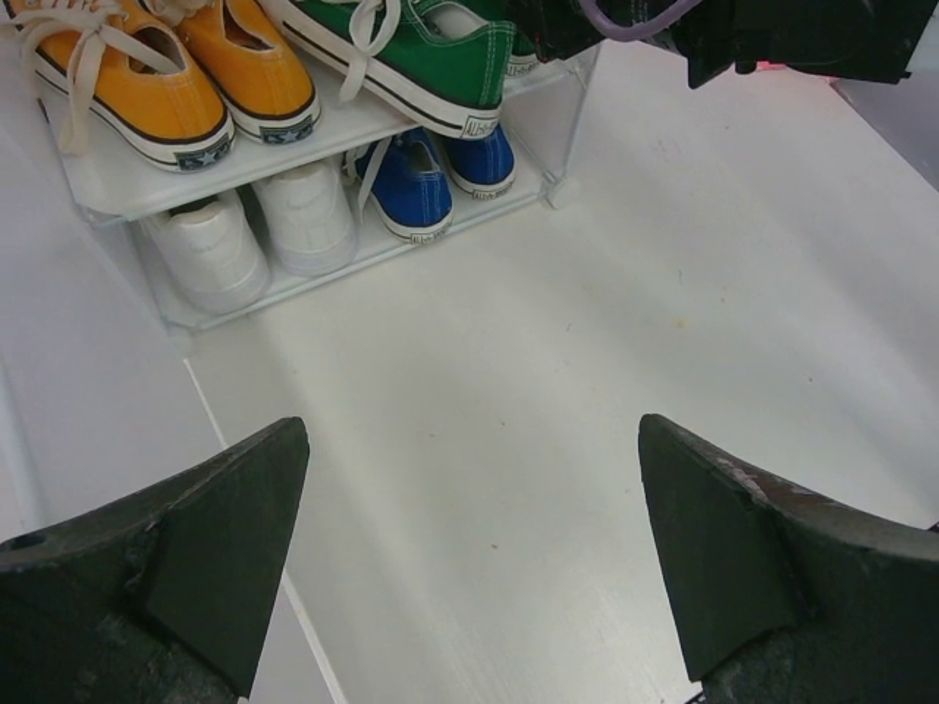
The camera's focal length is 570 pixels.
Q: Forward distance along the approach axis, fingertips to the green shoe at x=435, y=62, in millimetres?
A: Around 320 millimetres.
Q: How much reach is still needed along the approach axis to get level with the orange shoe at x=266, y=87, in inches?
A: Around 12.0 inches.
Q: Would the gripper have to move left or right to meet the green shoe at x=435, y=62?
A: Left.
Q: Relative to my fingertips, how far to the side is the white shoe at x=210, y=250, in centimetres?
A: Left 20.0 centimetres.
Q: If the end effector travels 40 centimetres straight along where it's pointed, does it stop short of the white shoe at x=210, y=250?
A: No.
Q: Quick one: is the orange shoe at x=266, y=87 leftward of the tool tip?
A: Yes.
